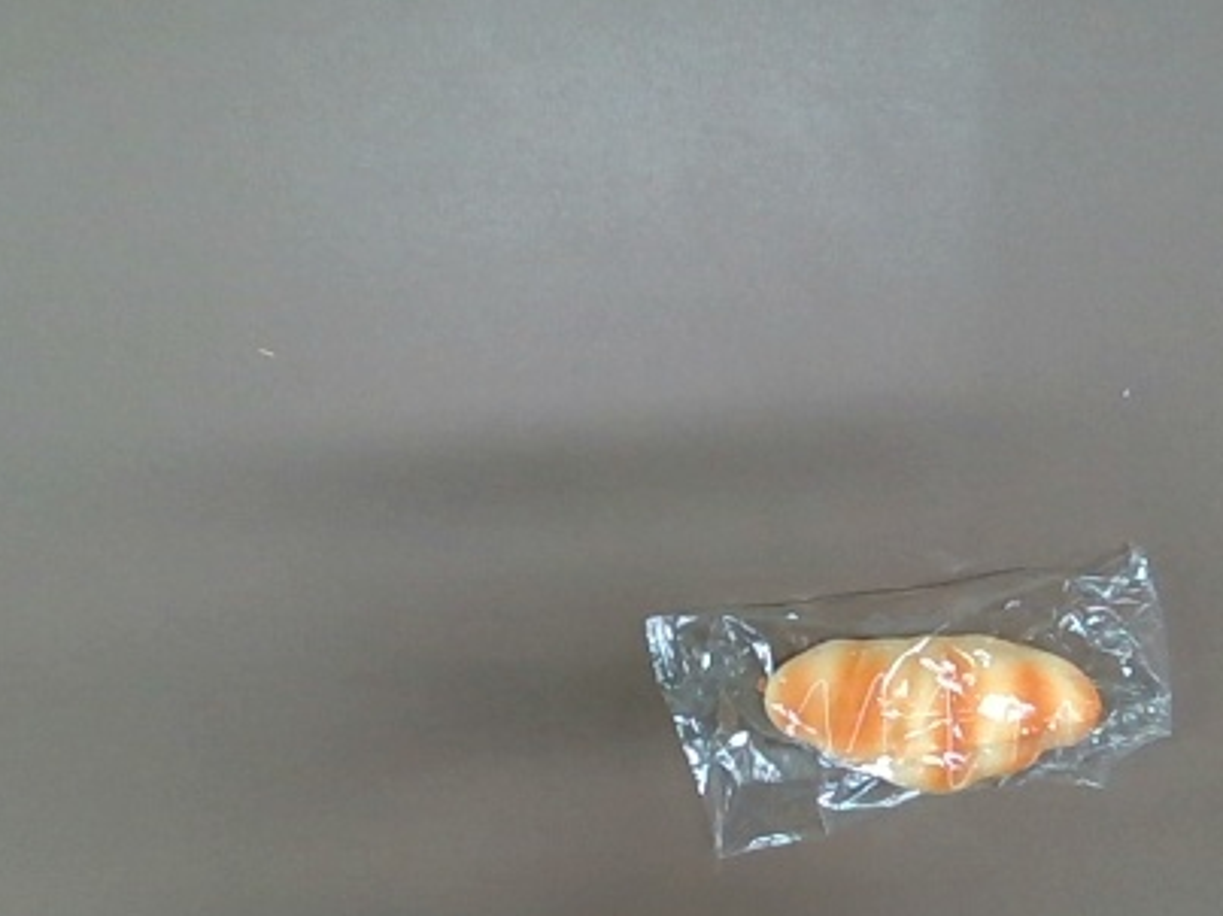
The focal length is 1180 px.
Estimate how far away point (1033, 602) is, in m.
0.466
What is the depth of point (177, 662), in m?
0.474
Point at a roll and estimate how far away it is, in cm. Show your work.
Location: (924, 708)
Edge pixels: (769, 714), (1100, 714)
Apparent size = 1100 - 769 = 331 px
Physical size: about 13.0 cm
Depth = focal length * physical size / apparent size = 1180 * 13.0 / 331 = 46.3 cm
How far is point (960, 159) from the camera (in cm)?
43.2
